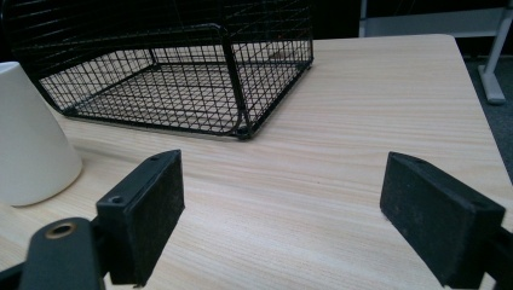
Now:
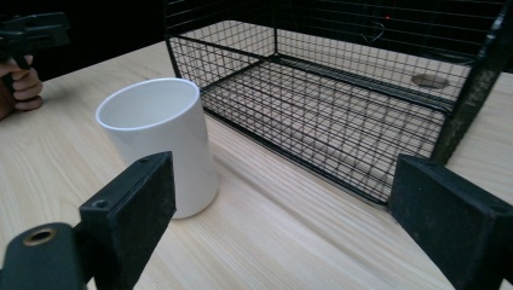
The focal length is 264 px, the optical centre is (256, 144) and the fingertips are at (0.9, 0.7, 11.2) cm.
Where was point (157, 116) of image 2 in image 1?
out of view
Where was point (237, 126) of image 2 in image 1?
[108, 119]
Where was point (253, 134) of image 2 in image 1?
[122, 121]
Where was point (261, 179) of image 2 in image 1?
[129, 151]
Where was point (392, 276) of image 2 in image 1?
[235, 179]
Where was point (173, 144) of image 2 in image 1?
out of view
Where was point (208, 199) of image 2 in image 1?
[70, 180]
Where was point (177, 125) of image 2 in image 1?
out of view
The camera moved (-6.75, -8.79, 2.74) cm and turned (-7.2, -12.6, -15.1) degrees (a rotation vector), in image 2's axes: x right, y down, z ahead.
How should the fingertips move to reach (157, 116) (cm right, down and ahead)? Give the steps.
In image 1: out of view, so can't triangulate
Estimated depth ≈ 23.1 cm
Right of the camera = (x - centre x) × depth / focal length = (157 - 256) × 23.1 / 264 = -8.7 cm
Down from the camera = (y - centre y) × depth / focal length = (116 - 144) × 23.1 / 264 = -2.5 cm
Offset = (right, down, depth) - fingertips = (-8.7, -2.5, 23.1) - (0.9, 0.7, 11.2) = (-9.6, -3.2, 11.9) cm
Would closing now pinch that exact spot? no
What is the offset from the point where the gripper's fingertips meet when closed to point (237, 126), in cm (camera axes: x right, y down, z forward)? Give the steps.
In image 1: (108, 119)
Lens distortion: small
With the camera's turn undone = (108, 119) rotated by (7.2, 12.6, 15.1) degrees = (188, 60)
Parallax in y = 60 - 126 = -66 px
Pixels from centre = 60 - 144 = -84 px
Depth = (focal length × move down - pixels from centre × move ahead) / parallax = (264 × (-8.79) - (-84) × 2.74) / (-66) = (-2320.56 - (-230.16)) / (-66) = -2090.4 / (-66) = 31.7 cm
Right of the camera = (x - centre x) × depth / focal length = (237 - 256) × 31.7 / 264 = -2.3 cm
Down from the camera = (y - centre y) × depth / focal length = (126 - 144) × 31.7 / 264 = -2.2 cm
Offset = (right, down, depth) - fingertips = (-2.3, -2.2, 31.7) - (0.9, 0.7, 11.2) = (-3.2, -2.9, 20.5) cm
Would closing now pinch that exact spot? no
